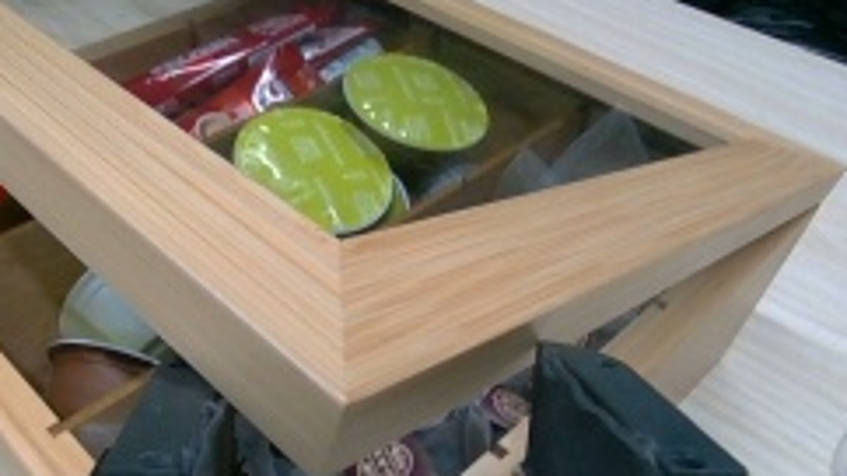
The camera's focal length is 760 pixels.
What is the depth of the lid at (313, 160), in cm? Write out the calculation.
Actual size ≈ 5.2 cm
Opposite edges: (256, 120), (385, 210)
Apparent size = √((385 − 256)² + (210 − 120)²) = 157 px
Distance = focal length × actual size / apparent size = 760 × 5.2 / 157 = 25.2 cm
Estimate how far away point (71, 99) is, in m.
0.12
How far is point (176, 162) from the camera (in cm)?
11.0
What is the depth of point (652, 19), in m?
0.48
